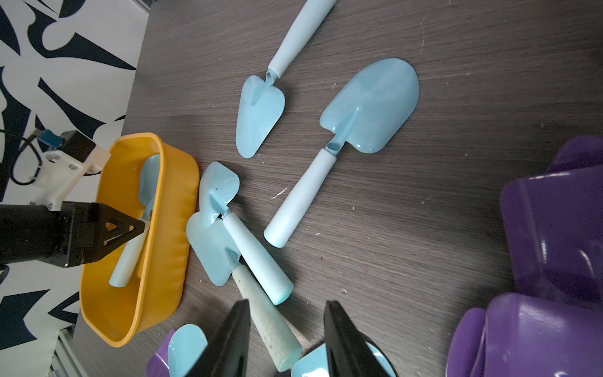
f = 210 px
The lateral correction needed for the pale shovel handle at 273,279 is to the left.
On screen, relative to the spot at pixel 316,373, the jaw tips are higher.
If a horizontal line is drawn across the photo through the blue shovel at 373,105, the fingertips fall below it.
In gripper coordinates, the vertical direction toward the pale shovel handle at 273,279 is down.
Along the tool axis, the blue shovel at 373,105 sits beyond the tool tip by 13cm.
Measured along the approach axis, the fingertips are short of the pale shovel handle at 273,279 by 8cm.
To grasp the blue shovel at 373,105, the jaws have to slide right.
